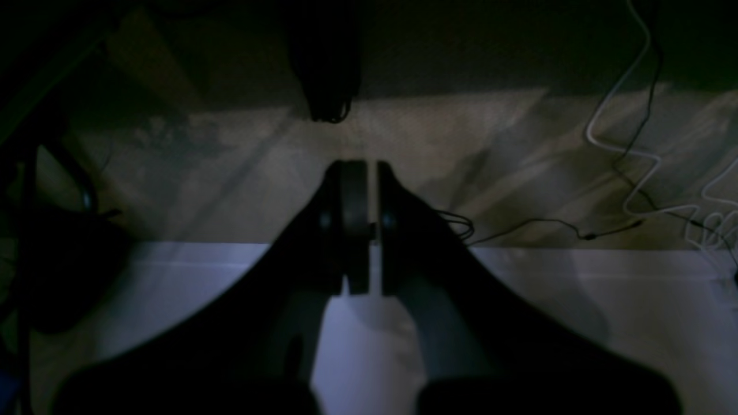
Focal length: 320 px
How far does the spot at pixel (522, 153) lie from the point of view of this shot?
roughly 78.5 cm
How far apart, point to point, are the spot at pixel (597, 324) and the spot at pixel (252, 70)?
roughly 127.1 cm
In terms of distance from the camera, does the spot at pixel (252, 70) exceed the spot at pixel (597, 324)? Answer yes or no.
no
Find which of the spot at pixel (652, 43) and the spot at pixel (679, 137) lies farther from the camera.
the spot at pixel (679, 137)
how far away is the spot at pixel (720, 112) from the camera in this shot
roughly 65.9 cm
